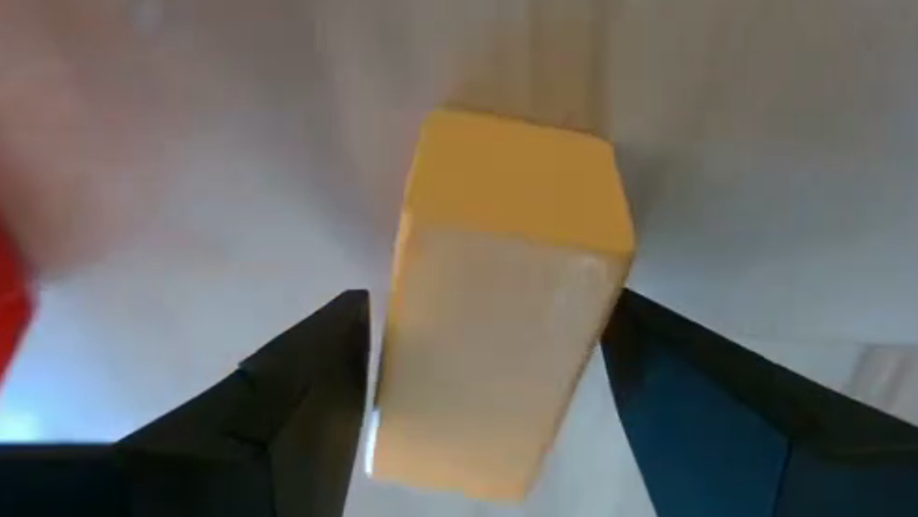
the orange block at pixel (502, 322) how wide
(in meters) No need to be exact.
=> Around 0.03 m
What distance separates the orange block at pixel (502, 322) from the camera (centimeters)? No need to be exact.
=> Around 8 cm
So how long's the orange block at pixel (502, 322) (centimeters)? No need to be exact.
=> Around 6 cm
